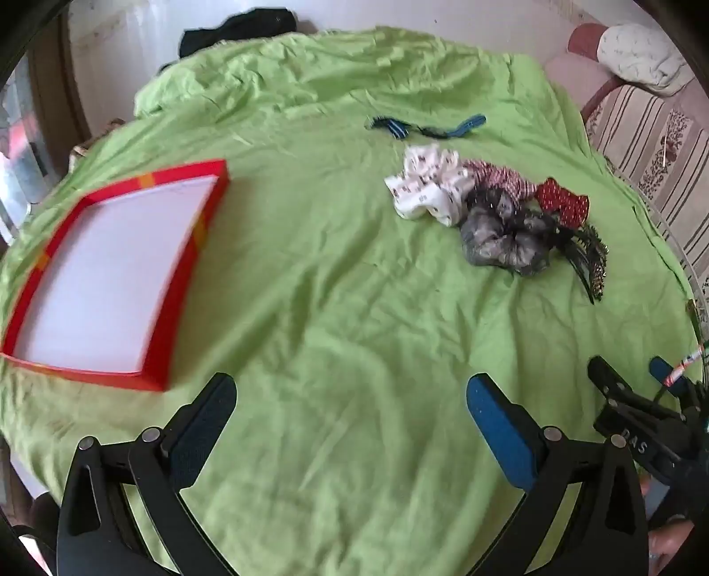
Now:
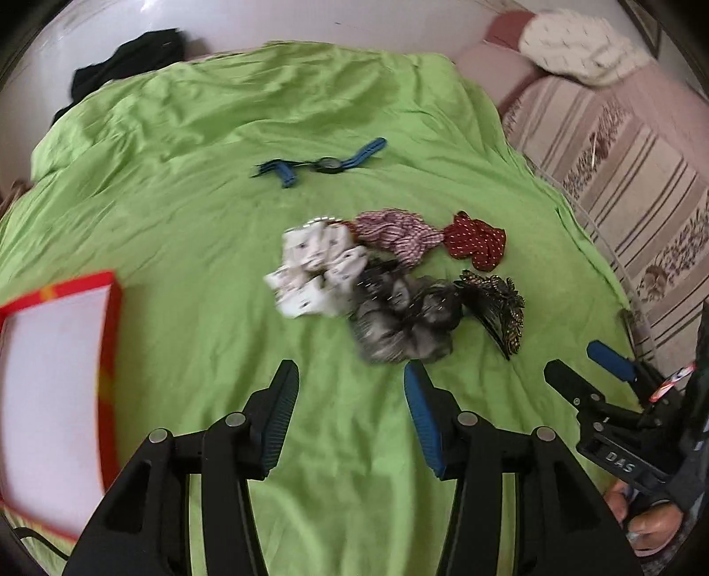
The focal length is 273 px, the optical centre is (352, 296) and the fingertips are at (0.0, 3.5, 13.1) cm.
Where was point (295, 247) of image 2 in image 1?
[415, 158]
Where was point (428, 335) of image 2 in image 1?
[529, 240]
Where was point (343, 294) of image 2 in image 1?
[455, 202]
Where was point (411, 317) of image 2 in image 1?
[515, 223]
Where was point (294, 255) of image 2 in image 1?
[413, 165]
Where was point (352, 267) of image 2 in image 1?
[463, 183]
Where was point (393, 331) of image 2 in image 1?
[498, 235]
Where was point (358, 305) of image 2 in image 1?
[467, 212]
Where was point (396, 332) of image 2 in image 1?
[501, 236]
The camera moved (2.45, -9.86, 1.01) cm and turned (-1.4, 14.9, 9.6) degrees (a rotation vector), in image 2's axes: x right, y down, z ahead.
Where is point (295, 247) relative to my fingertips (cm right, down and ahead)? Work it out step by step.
Match in image 1: (415, 158)
Lens distortion: too large to triangulate
Estimated depth ≈ 22.7 cm
Right of the camera ≈ -4.9 cm
Down from the camera ≈ -4.2 cm
Offset = (right, down, depth) - fingertips = (-4.9, -4.2, 22.7) - (0.0, 3.5, 13.1) = (-4.9, -7.7, 9.6) cm
Would the fingertips close on that exact spot? no
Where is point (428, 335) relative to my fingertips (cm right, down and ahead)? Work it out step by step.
Match in image 1: (529, 240)
Lens distortion: too large to triangulate
Estimated depth ≈ 20.3 cm
Right of the camera ≈ 5.8 cm
Down from the camera ≈ 3.0 cm
Offset = (right, down, depth) - fingertips = (5.8, 3.0, 20.3) - (0.0, 3.5, 13.1) = (5.8, -0.5, 7.2) cm
Would the fingertips close on that exact spot? no
